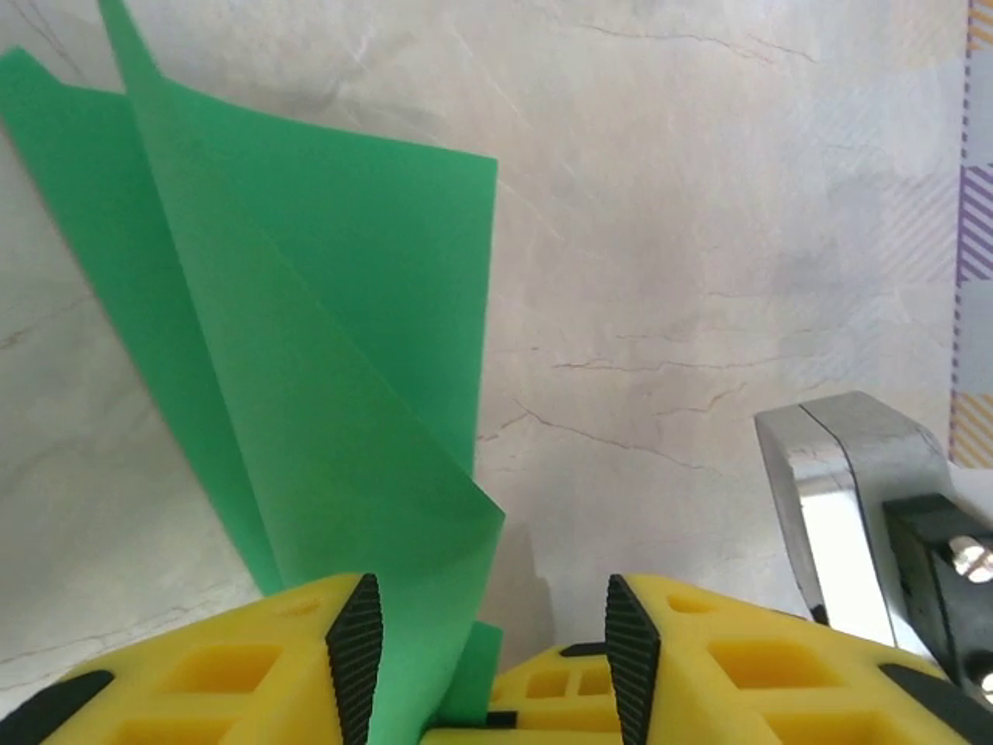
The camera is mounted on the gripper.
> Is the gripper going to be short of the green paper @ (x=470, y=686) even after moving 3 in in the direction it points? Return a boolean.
False
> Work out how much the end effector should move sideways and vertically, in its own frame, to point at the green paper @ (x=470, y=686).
Left: 0.2 in, down: 2.3 in
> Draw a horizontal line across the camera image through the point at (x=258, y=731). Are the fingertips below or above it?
Above
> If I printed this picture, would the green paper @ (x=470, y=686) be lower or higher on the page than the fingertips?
Lower
